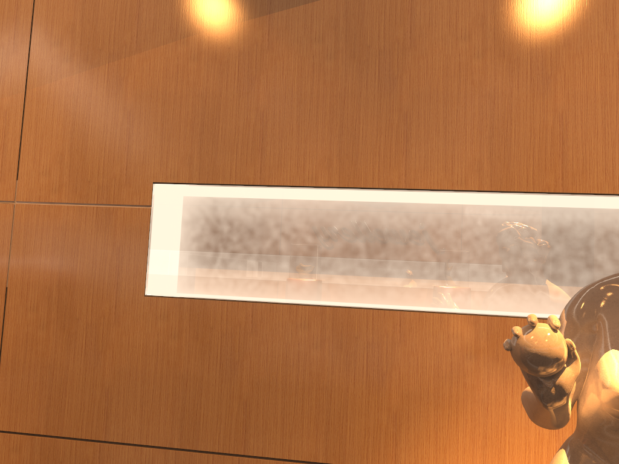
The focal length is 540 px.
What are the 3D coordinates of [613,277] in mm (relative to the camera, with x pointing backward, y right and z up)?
(-1187, 673, -101)

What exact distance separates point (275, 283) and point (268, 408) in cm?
42

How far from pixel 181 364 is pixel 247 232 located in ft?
1.67

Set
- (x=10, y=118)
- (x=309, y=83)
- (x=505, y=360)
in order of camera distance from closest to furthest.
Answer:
(x=505, y=360) → (x=309, y=83) → (x=10, y=118)

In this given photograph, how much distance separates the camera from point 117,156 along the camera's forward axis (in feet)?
6.43

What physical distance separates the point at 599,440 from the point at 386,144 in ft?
3.52

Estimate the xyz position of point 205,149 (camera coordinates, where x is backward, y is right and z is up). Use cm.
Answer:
(-191, -37, 29)

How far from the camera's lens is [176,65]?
1958 millimetres

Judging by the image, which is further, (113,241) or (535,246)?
(113,241)

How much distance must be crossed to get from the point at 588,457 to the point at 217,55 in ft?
5.42

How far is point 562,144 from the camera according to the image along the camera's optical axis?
1.74 metres

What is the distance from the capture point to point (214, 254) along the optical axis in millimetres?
1879

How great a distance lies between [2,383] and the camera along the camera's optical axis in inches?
76.5

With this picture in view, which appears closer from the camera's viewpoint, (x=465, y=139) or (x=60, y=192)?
(x=465, y=139)

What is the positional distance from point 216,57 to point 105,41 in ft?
1.44

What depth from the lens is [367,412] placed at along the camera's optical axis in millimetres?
1754

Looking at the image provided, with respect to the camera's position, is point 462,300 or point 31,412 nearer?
point 462,300

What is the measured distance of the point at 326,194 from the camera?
1843mm

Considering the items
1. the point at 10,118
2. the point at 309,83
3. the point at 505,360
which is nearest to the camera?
the point at 505,360

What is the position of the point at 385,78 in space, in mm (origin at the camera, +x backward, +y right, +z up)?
(-1844, 263, 529)

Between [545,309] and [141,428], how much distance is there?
4.63 ft

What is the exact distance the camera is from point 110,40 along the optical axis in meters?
2.00

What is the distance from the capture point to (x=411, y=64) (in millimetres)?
1835
